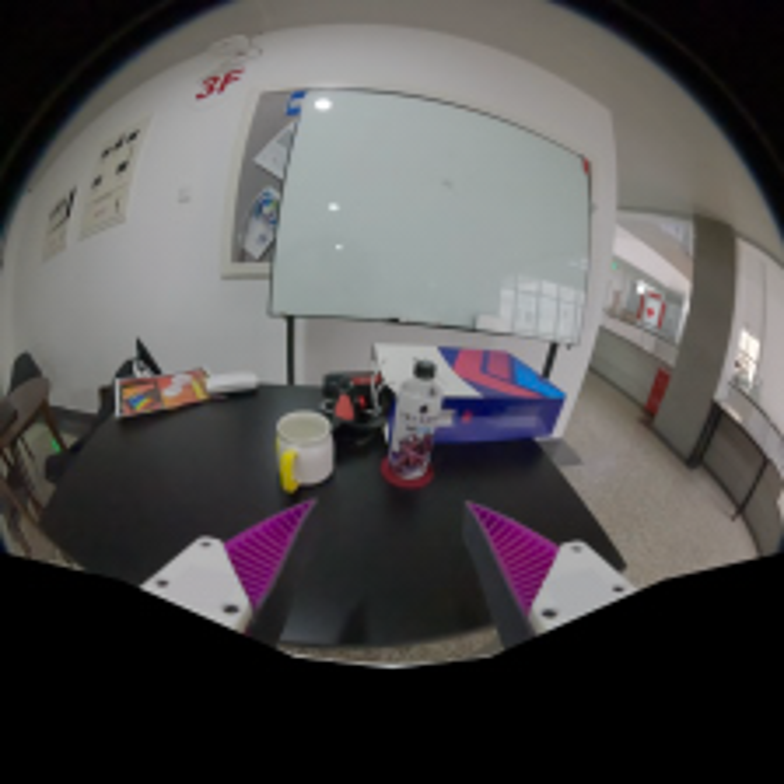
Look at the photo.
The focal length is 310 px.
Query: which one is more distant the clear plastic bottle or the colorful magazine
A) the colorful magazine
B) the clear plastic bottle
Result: A
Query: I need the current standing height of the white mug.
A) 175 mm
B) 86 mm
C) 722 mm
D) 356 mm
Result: B
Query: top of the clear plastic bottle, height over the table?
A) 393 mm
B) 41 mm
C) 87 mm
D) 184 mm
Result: D
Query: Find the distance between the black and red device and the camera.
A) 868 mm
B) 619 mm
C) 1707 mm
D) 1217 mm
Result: B
